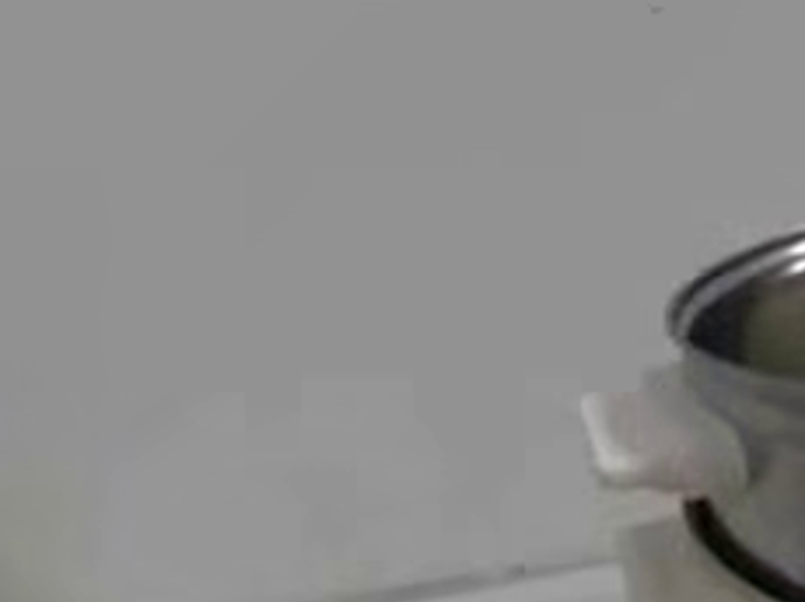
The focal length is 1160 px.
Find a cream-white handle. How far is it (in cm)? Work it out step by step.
Location: (663, 449)
Edge pixels: (593, 450), (719, 422)
Size in the image = sqrt((719 - 593)**2 + (450 - 422)**2) = 129 px
Real size ~ 4.1 cm
Distance = focal length * real size / size in the image = 1160 * 4.1 / 129 = 36.9 cm
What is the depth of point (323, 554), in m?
0.747
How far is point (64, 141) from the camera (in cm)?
68.2
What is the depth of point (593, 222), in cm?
68.8
